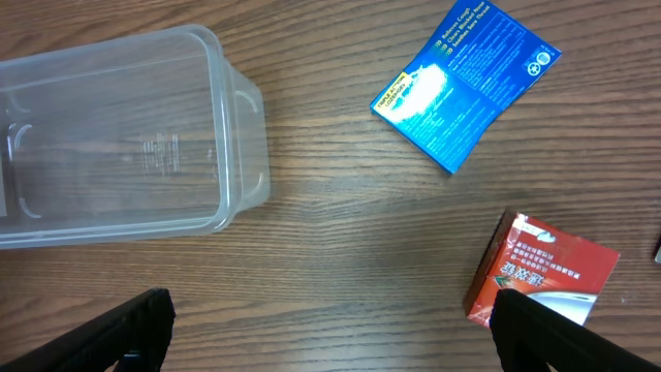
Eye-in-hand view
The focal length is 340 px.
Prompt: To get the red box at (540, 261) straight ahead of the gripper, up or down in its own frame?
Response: It's down in the gripper's frame.

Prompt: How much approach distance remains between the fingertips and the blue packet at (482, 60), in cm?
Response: About 18.2 centimetres, forward only.

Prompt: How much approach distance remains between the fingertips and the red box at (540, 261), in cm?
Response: About 11.6 centimetres, forward only.

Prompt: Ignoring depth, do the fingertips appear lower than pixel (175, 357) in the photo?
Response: No.

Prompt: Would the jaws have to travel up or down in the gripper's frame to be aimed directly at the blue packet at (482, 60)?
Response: It's up.

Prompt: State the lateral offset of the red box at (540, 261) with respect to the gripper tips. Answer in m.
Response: That's 0.146 metres to the right.

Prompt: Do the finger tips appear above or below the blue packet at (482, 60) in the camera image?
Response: In the camera image, the finger tips are below the blue packet at (482, 60).

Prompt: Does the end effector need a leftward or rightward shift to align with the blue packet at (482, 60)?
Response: That's right.

